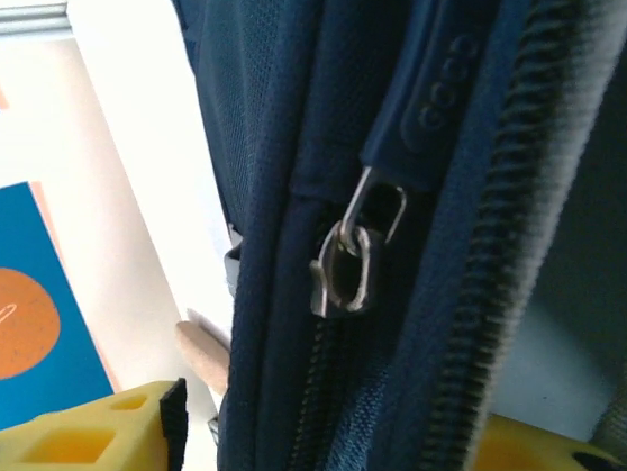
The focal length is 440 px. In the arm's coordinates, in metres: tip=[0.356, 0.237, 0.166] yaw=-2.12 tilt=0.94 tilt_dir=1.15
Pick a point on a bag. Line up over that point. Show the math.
Bag: at (399, 120)
Spot straight below the gripper: (591, 209)
Offset right in the picture ≈ 0.014 m (measured in the arm's xy plane; from this camera angle, the point appears left of the landing spot)
Offset up in the picture ≈ 0.063 m
Picture right, in the arm's axes = (cos(yaw), sin(yaw)) = (cos(-2.12), sin(-2.12)) = (-0.522, -0.853)
Picture up, in the arm's axes = (-sin(yaw), cos(yaw)) = (0.853, -0.522)
Move = offset right × picture right + offset up × picture up = 0.014 × (-0.522, -0.853) + 0.063 × (0.853, -0.522) = (0.046, -0.045) m
Goal = tip + move = (0.356, 0.237) + (0.046, -0.045) = (0.402, 0.192) m
Distance to move = √(0.046² + (-0.045)²) = 0.064 m
Lined up before moving (within 0.02 m)? 0.064 ≥ 0.02, so no
